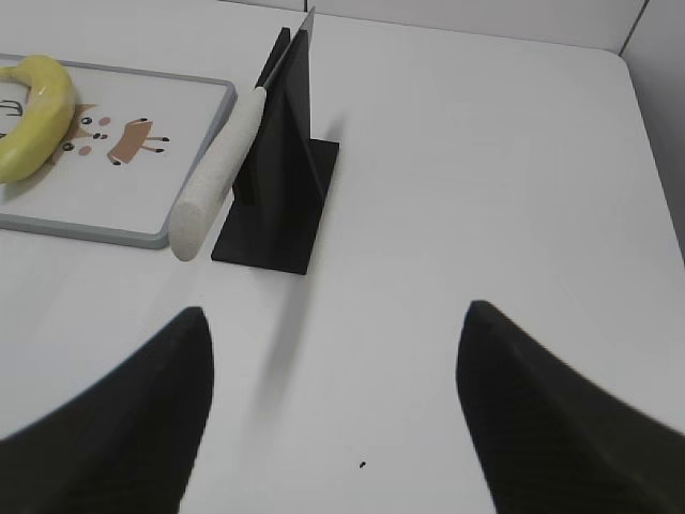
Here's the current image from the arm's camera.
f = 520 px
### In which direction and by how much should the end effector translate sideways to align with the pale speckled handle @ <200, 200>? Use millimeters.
The left-right offset of the pale speckled handle @ <200, 200> with respect to the end effector is 66 millimeters to the left.

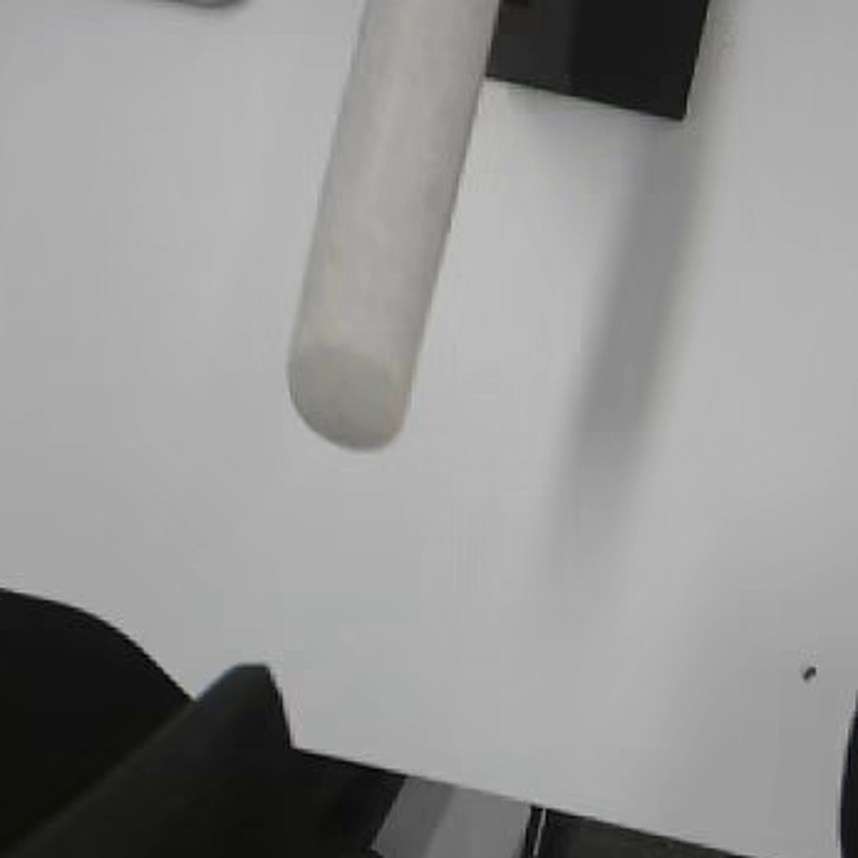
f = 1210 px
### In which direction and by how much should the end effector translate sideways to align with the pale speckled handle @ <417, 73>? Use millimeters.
The left-right offset of the pale speckled handle @ <417, 73> with respect to the end effector is 20 millimeters to the left.

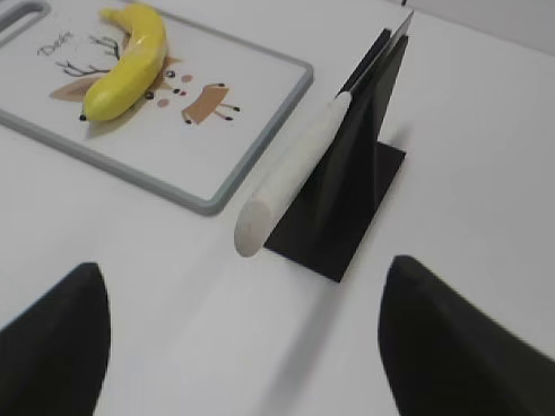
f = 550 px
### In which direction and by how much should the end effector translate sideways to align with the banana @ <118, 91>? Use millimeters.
The left-right offset of the banana @ <118, 91> with respect to the end effector is 111 millimeters to the left.

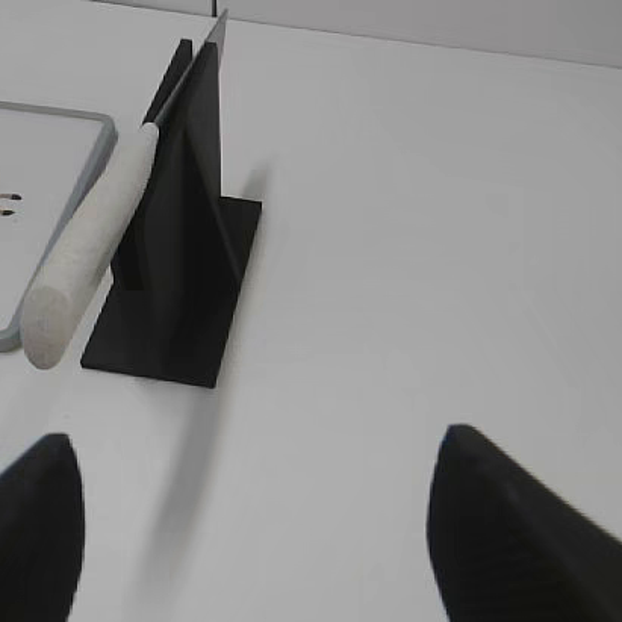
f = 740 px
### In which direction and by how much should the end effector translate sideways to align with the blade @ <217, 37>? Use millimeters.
The left-right offset of the blade @ <217, 37> with respect to the end effector is 20 millimeters to the left.

